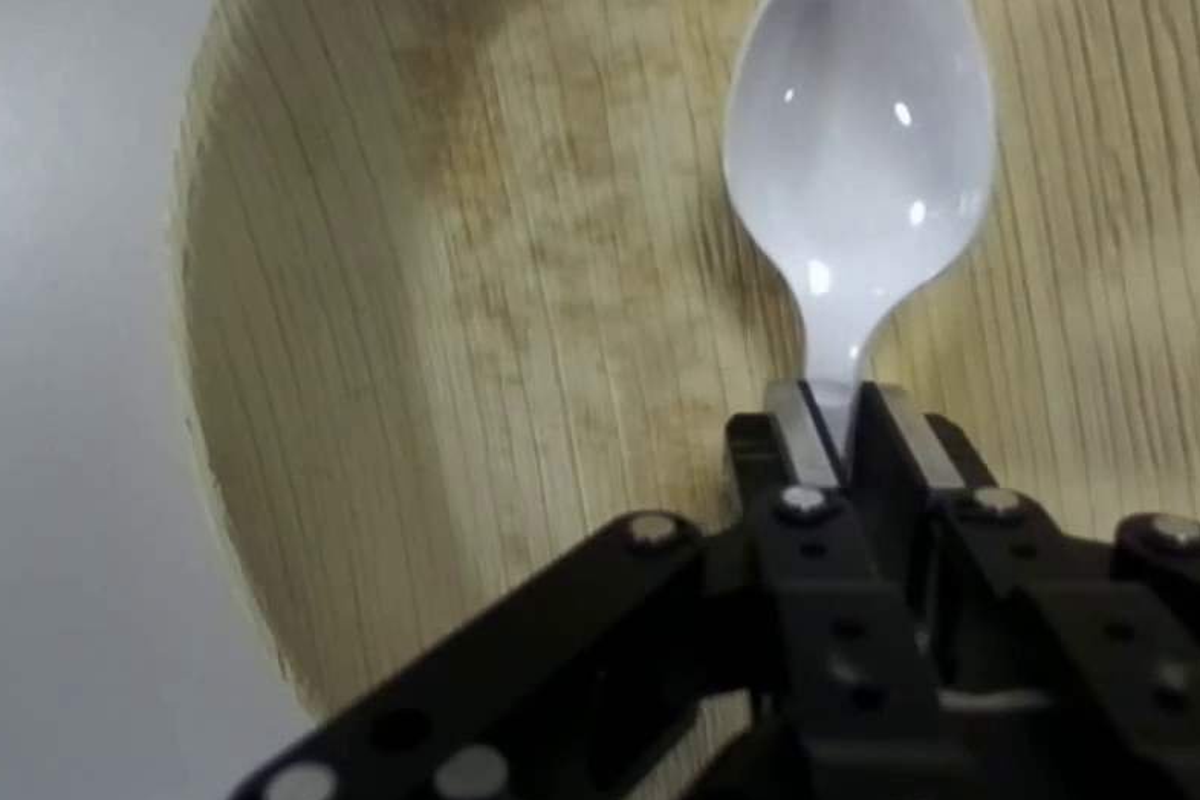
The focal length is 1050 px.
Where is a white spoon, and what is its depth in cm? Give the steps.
Pixel: (859, 113)
Edge pixels: (729, 195), (989, 195)
Size in pixels = 989 − 729 = 260 px
True size ≈ 4.1 cm
Distance from the camera = focal length × true size ÷ size in pixels = 1050 × 4.1 ÷ 260 = 16.6 cm
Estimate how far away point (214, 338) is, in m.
0.189
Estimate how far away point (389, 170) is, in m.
0.187
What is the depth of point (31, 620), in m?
0.255
